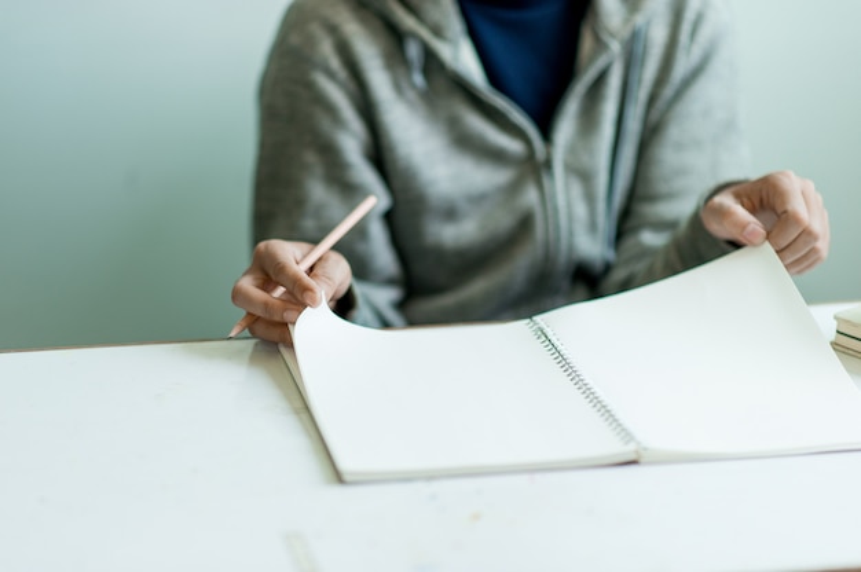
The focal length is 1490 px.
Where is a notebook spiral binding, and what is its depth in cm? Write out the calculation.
Position in the image: (579, 380)
Opposite edges: (530, 318), (637, 446)
Size in pixels = sqrt((637 - 530)**2 + (446 - 318)**2) = 167 px
Actual size ~ 12.5 cm
Depth = focal length * actual size / size in pixels = 1490 * 12.5 / 167 = 111.5 cm
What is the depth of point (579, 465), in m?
1.02
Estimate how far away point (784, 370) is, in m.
1.13
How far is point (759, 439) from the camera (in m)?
1.05
